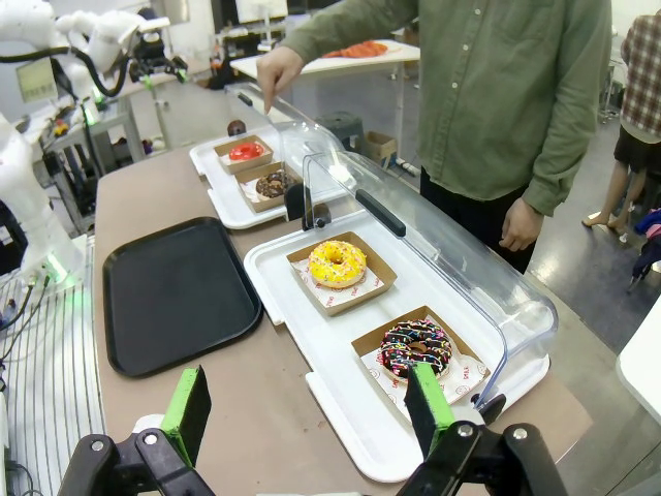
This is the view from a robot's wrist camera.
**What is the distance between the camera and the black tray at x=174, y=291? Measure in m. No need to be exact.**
0.62 metres.

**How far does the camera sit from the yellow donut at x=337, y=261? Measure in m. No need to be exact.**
0.62 metres.

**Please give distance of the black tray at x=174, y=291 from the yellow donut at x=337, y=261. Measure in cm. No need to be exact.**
29 centimetres.

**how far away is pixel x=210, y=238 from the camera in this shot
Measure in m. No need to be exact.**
0.73 metres.

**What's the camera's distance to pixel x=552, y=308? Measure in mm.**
367 millimetres.

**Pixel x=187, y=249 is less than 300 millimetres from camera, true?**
Nope.

